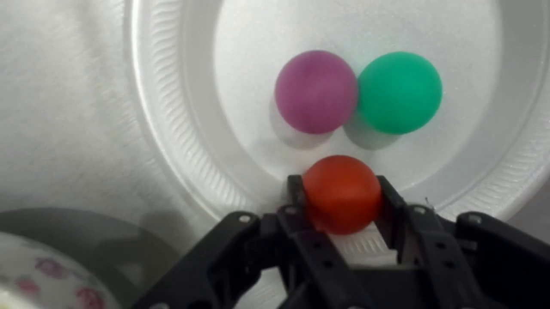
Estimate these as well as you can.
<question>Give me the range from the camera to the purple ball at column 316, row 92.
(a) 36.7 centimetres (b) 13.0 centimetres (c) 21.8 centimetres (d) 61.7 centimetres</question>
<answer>(b)</answer>
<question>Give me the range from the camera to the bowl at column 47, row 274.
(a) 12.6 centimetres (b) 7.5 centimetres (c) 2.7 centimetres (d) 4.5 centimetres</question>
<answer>(a)</answer>
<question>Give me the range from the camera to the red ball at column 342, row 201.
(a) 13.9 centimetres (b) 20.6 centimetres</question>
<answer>(a)</answer>
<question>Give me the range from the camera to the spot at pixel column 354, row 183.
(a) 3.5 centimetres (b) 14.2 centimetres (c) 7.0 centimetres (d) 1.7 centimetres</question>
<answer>(b)</answer>
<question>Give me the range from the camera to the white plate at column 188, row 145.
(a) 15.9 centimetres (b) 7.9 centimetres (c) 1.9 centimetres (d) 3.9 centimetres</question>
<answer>(a)</answer>
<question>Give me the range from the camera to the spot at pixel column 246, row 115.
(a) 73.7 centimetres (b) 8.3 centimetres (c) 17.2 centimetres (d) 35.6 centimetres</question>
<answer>(c)</answer>
